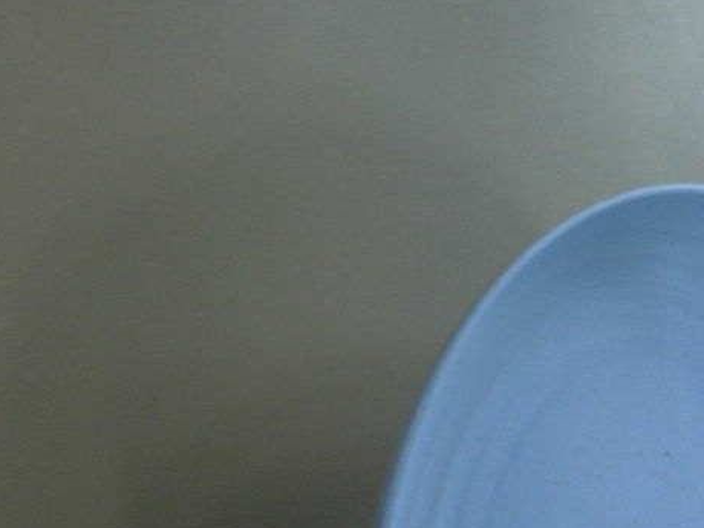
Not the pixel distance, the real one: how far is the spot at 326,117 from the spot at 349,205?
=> 3.1cm
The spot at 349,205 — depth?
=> 24.4cm
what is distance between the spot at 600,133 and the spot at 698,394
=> 13.2cm
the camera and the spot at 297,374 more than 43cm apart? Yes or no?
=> no
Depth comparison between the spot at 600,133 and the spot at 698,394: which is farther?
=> the spot at 600,133
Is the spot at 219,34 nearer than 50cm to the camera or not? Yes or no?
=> yes
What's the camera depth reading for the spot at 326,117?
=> 24.3cm
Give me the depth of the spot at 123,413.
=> 19.7cm
